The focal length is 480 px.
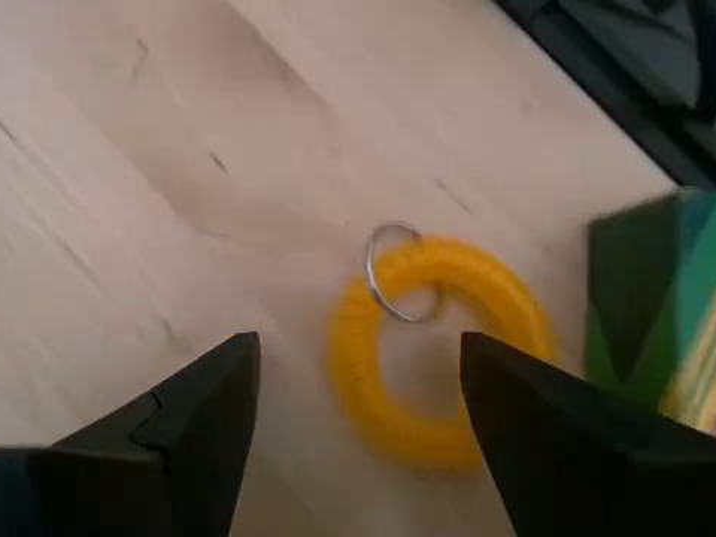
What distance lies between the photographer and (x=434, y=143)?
119 millimetres

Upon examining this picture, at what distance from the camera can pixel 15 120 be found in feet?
0.330

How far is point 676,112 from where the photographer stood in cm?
13.0

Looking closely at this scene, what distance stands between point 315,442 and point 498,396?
0.039 m

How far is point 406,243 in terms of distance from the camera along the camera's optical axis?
0.113 metres

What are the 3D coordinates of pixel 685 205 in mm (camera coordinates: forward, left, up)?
(101, -65, 13)

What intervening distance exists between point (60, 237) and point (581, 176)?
123mm

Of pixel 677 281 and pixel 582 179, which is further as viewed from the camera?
pixel 582 179

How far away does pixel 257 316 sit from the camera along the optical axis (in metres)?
0.104

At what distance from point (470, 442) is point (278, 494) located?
0.140 feet

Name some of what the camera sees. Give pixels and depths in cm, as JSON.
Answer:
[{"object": "yellow-and-green crayon box", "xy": [703, 327], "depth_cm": 9.4}]

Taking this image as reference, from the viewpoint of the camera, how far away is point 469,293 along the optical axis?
0.113 m

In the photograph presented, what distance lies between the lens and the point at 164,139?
10.6cm

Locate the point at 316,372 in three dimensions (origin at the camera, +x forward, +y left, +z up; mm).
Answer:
(105, 9, -23)

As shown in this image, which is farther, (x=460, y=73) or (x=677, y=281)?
(x=460, y=73)

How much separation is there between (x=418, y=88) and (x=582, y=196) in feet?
0.159

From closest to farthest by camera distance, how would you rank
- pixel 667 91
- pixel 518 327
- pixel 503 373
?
1. pixel 503 373
2. pixel 518 327
3. pixel 667 91

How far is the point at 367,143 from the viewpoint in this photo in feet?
0.379
